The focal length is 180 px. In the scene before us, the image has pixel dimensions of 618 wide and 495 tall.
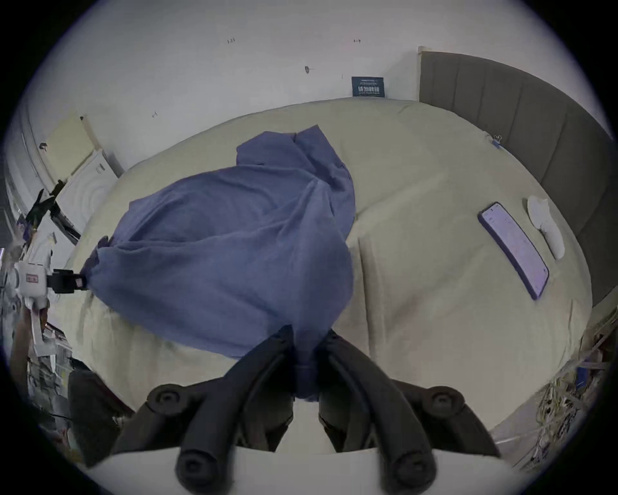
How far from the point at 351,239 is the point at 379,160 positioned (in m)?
0.19

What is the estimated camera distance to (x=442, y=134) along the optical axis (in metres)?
0.33

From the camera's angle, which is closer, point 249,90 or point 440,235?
point 440,235

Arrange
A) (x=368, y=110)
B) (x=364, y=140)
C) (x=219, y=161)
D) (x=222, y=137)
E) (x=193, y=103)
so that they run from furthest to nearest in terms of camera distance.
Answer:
(x=193, y=103), (x=222, y=137), (x=368, y=110), (x=219, y=161), (x=364, y=140)

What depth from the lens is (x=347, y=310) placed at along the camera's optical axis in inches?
6.59

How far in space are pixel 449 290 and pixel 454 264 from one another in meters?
0.04

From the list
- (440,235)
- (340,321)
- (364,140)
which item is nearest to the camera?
(340,321)

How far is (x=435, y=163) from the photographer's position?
0.27m

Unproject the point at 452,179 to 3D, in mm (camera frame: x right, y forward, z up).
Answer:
(250, 241, 119)

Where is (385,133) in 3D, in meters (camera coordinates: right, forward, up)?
(0.186, 0.363, 0.277)

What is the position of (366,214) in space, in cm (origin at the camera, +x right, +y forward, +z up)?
(7.4, 22.7, 4.3)

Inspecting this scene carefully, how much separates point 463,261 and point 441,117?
1.881ft

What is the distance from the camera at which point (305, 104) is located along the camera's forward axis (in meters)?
0.72

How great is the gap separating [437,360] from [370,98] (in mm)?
1024

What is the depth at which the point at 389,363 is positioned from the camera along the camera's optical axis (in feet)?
0.43

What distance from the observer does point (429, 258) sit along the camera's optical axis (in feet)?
0.59

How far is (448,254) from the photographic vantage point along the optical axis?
0.584ft

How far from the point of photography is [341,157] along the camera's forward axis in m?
0.31

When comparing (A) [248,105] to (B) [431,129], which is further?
(A) [248,105]

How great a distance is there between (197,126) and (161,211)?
95.6 centimetres

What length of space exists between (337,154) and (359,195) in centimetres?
13.1

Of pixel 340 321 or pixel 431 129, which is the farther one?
pixel 431 129

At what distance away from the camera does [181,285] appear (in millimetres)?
193
